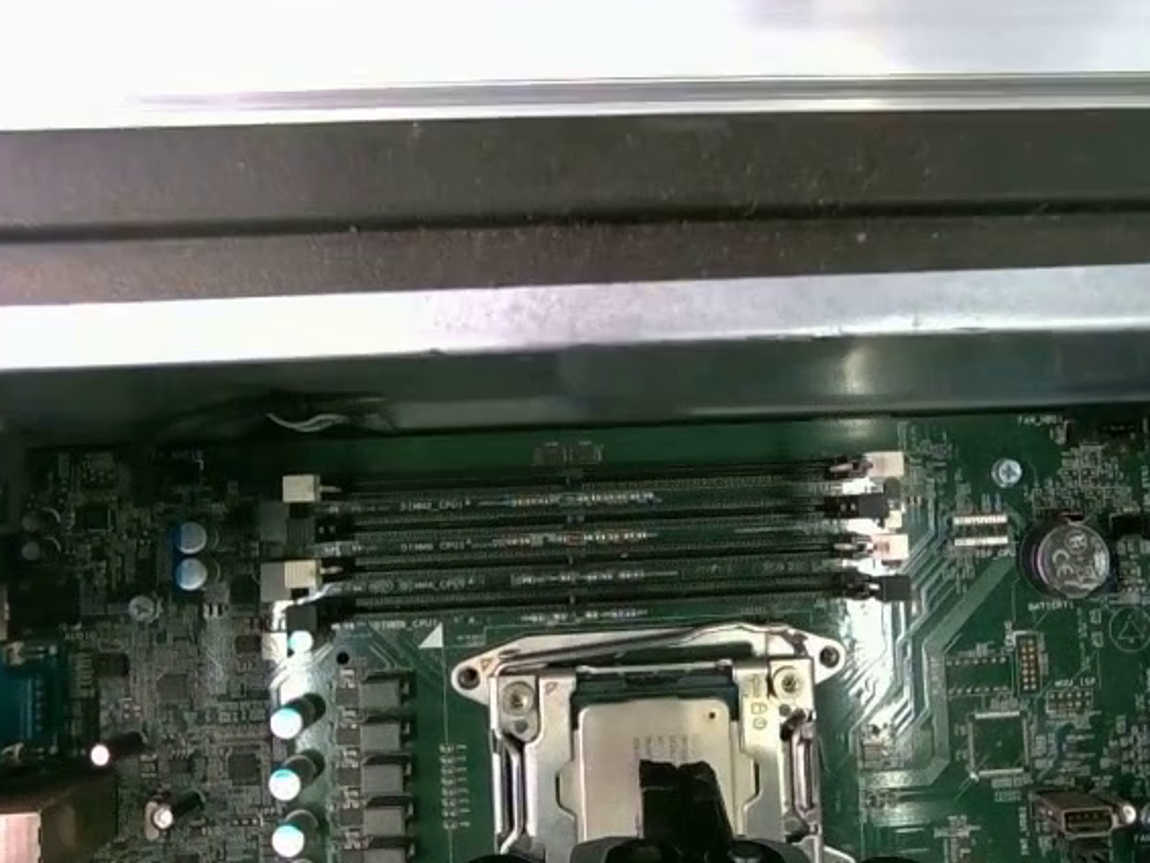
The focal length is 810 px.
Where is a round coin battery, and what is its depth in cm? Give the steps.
Pixel: (1065, 560)
Edge pixels: (1022, 559), (1112, 559)
Apparent span = 1112 - 1022 = 90 px
Physical span ≈ 2.4 cm
Distance = focal length * physical span / apparent span = 810 * 2.4 / 90 = 21.6 cm
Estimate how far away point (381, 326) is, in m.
0.064
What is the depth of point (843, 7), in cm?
24.4
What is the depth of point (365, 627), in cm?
20.7
